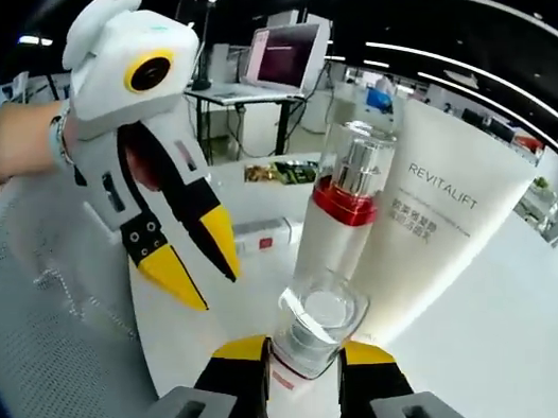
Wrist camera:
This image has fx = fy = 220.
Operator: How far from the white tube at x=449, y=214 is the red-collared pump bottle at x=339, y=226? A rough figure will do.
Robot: 2 inches
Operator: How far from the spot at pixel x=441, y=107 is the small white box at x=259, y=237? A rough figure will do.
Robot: 191 inches
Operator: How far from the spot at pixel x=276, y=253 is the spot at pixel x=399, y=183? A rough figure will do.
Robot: 7 inches
